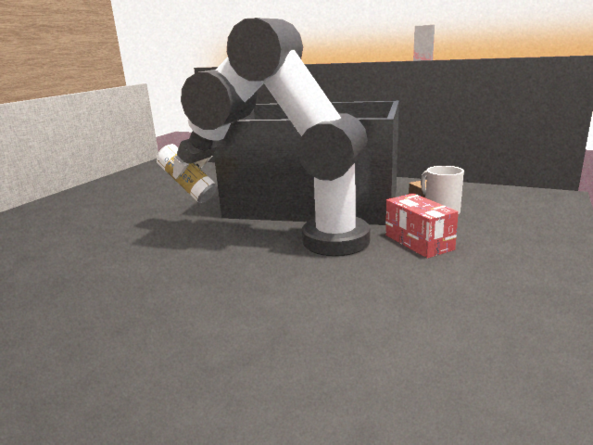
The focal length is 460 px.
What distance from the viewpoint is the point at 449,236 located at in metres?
0.81

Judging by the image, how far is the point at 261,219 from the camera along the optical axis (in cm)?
102.3

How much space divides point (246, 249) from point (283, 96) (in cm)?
29.5

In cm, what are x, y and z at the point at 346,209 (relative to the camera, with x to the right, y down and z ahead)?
(9.0, -2.3, 83.1)

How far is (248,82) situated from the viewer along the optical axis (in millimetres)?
795

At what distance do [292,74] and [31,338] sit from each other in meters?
0.56

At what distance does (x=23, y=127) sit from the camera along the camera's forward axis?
1201 millimetres

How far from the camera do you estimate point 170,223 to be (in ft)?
3.38

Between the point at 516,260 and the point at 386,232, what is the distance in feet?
0.77

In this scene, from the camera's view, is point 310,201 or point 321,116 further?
point 310,201

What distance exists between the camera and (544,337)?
585mm

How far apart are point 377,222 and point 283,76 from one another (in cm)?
36.6

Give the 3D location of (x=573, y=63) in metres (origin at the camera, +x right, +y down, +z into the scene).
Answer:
(0.758, -0.435, 1.254)

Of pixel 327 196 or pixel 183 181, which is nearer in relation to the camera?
pixel 327 196

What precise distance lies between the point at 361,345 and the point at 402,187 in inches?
26.46

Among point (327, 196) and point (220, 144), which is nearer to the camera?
point (327, 196)

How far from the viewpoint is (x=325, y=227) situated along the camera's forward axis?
845 millimetres

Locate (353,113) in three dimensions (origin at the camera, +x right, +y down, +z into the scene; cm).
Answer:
(14.1, -26.9, 113.2)

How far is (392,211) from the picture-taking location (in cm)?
87.2

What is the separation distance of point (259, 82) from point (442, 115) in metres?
0.84

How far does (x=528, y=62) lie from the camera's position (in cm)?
129.9
